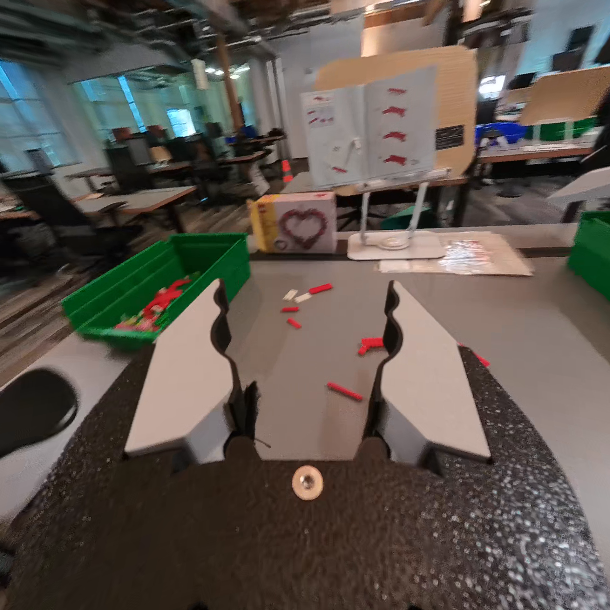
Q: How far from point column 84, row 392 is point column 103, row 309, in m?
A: 0.157 m.
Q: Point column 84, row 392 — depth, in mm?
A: 387 mm.
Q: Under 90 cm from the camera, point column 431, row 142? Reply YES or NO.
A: YES.
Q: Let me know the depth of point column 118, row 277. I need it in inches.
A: 19.7 in.
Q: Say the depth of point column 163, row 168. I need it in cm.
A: 403.0 cm.
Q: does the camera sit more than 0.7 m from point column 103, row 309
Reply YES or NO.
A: NO.
